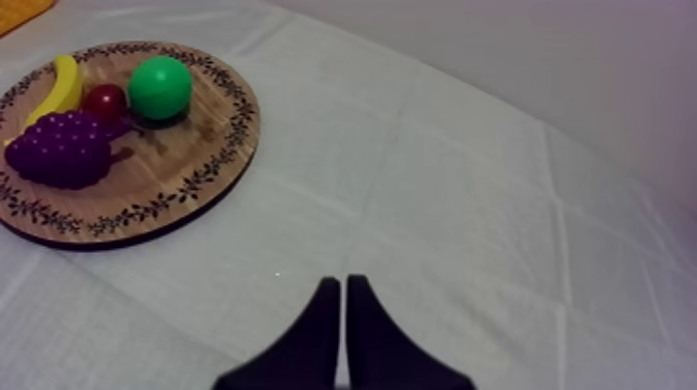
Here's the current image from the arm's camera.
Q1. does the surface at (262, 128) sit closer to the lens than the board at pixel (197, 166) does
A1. no

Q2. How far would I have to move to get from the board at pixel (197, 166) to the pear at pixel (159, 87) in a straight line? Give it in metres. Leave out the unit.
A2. 0.085

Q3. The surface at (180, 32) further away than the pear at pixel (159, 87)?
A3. yes

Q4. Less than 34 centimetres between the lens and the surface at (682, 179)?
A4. no

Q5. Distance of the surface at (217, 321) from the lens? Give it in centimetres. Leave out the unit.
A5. 24.9

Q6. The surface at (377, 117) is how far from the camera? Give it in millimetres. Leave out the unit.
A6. 461

